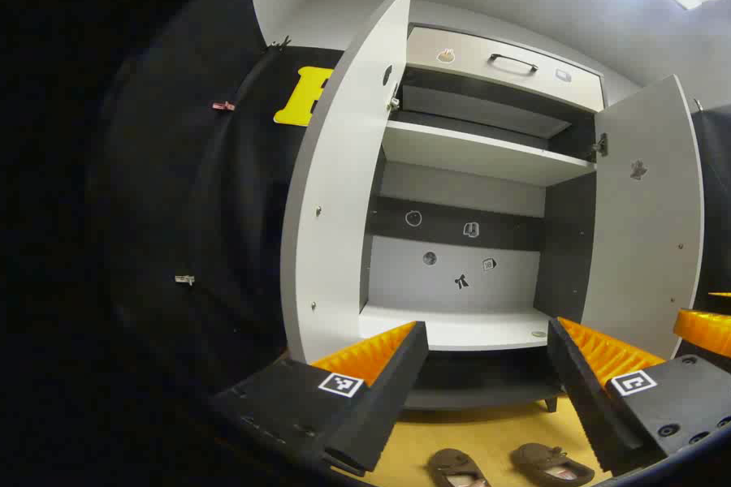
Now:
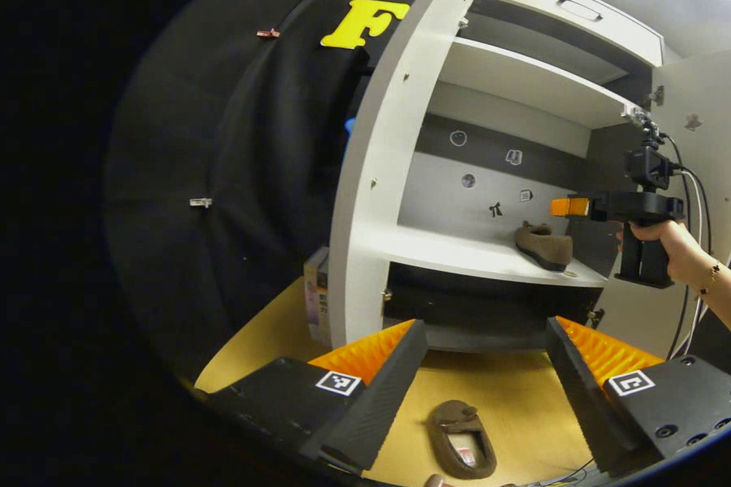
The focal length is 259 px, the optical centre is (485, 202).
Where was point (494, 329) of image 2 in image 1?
[476, 395]
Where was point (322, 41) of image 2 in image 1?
[275, 117]
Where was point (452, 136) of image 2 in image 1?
[407, 217]
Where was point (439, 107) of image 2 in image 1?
[390, 189]
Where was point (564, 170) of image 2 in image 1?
[523, 234]
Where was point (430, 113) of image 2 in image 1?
[381, 192]
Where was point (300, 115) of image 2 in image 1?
[262, 196]
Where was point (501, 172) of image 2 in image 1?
[461, 246]
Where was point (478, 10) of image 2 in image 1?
[411, 83]
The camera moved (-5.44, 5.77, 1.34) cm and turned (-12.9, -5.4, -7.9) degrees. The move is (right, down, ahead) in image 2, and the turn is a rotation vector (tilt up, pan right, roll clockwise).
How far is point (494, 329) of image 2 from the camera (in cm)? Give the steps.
Match in image 1: (476, 395)
Lens distortion: too large to triangulate
Depth ≈ 52.2 cm
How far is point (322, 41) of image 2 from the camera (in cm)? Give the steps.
Match in image 1: (275, 117)
Lens distortion: too large to triangulate
Depth ≈ 60.8 cm
